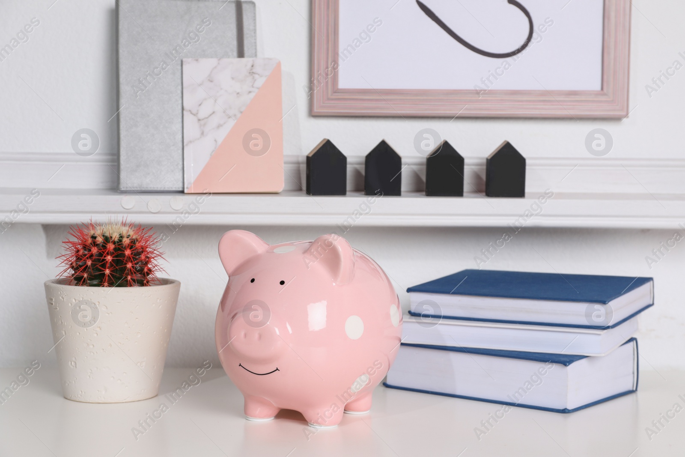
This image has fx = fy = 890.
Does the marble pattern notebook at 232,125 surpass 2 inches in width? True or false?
True.
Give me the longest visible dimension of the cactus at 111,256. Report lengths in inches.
4.1 inches.
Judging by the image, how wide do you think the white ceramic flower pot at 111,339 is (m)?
0.126 metres.
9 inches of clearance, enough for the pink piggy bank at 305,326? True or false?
True.
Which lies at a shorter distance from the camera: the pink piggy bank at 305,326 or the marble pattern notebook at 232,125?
The pink piggy bank.
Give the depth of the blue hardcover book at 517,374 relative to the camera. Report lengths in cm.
87.2 centimetres.
